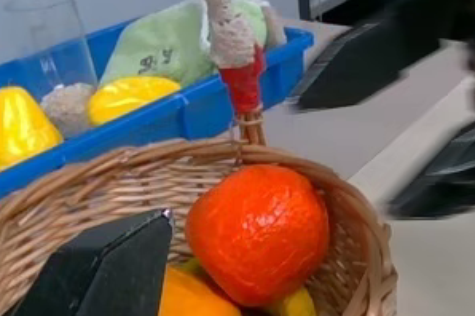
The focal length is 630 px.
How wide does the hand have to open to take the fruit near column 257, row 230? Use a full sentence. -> The fruit near column 257, row 230 measures 6.5 cm across.
